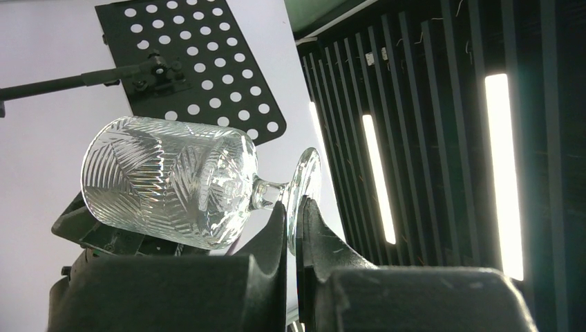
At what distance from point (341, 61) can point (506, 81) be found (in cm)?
139.4

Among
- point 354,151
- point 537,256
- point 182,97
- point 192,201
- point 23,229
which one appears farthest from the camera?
point 354,151

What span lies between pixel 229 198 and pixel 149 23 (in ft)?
2.069

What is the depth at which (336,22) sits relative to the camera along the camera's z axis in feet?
7.305

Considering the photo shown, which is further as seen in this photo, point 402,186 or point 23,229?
point 402,186

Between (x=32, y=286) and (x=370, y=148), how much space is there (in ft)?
7.573

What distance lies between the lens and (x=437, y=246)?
2.262 metres

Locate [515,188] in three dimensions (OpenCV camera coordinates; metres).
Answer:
(1.155, 0.118, 1.565)

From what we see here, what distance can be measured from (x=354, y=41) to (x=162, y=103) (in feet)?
7.011

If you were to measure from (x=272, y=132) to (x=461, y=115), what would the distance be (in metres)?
1.491

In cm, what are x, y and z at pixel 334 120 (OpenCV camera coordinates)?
(36.0, -45.0, 296.9)

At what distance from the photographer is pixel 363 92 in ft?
8.141

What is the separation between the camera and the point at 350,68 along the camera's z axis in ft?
8.235

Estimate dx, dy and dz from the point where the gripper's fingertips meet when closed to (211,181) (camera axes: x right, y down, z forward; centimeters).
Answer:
(-4.1, -1.2, -0.9)

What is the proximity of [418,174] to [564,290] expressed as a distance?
1035mm

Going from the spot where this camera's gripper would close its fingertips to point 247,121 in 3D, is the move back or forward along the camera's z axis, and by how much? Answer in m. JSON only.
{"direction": "forward", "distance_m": 0.441}

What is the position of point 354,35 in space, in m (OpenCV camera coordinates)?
(0.449, -1.040, 2.374)

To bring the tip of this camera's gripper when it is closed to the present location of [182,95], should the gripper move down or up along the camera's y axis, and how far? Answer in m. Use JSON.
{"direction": "up", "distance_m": 0.158}

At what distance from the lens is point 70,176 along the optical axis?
2.270 ft

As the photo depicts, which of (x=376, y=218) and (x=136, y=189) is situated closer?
(x=136, y=189)

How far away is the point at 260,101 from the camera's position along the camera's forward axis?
2.003ft

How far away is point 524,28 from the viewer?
1.325m

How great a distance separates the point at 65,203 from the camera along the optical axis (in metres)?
0.694

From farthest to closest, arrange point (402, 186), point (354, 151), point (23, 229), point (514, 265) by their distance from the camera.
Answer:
1. point (354, 151)
2. point (402, 186)
3. point (514, 265)
4. point (23, 229)

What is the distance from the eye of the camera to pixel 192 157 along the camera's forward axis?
14.4 centimetres

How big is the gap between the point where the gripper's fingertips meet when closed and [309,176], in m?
0.015

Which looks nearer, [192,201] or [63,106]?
[192,201]
